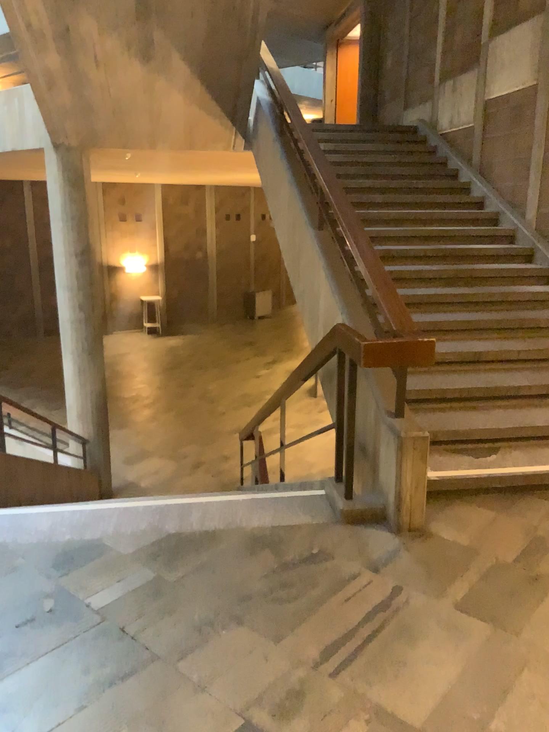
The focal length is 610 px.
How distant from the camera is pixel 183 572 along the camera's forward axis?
2564 millimetres

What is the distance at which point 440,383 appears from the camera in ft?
12.6

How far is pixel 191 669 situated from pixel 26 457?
3034 mm

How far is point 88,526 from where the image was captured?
115 inches

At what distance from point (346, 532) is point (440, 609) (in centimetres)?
62

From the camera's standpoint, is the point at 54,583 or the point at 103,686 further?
the point at 54,583

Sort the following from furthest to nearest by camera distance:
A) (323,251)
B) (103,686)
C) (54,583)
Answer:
(323,251)
(54,583)
(103,686)

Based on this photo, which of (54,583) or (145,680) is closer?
(145,680)

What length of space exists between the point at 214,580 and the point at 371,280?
172cm

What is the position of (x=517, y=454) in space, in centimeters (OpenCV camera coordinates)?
(136, 54, 341)

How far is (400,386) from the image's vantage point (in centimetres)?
318

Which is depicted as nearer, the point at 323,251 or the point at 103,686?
the point at 103,686

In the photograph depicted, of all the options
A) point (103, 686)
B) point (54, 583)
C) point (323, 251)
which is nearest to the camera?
point (103, 686)

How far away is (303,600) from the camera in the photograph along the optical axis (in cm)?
239

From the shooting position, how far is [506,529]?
2924 millimetres

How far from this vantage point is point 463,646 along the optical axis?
7.02ft

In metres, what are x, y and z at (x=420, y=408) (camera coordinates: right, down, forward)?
(0.90, 0.31, 3.76)

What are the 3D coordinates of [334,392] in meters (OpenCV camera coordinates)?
(0.38, 0.21, 3.80)

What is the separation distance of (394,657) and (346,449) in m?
1.26

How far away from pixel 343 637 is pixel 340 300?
7.38 feet

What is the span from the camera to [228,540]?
9.20ft

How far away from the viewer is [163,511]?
303 centimetres

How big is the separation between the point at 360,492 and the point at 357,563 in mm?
597
